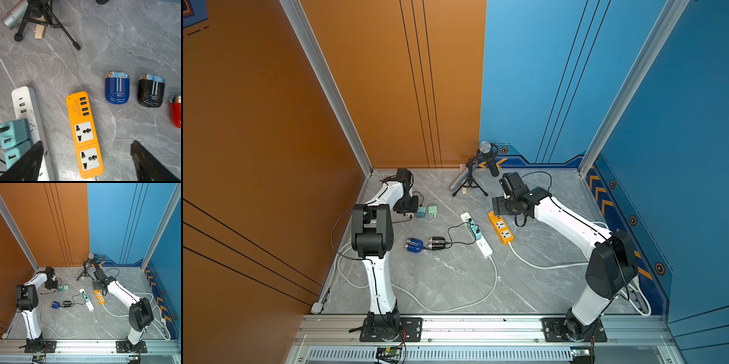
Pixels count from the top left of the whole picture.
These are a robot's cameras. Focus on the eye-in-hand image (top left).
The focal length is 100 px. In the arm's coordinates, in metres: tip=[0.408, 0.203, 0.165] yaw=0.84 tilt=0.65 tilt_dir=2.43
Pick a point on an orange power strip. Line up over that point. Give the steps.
Orange power strip: at (83, 133)
Going straight down, the gripper lands at: (88, 125)
Gap right in the picture ≈ -0.011 m
Gap up in the picture ≈ -0.013 m
Picture right, in the arm's axes = (cos(yaw), sin(yaw)) = (cos(0.84), sin(0.84)) = (0.667, 0.745)
Picture up, in the arm's axes = (-sin(yaw), cos(yaw)) = (-0.745, 0.667)
Move = gap right × picture right + gap up × picture up = -0.011 × (0.667, 0.745) + (-0.013) × (-0.745, 0.667) = (0.002, -0.017) m
Target = tip + move = (0.408, 0.203) + (0.002, -0.017) = (0.410, 0.186) m
Length of the move = √(0.002² + (-0.017)²) = 0.017 m
Lined up before the move (within 0.02 m)? 0.017 < 0.02, so yes
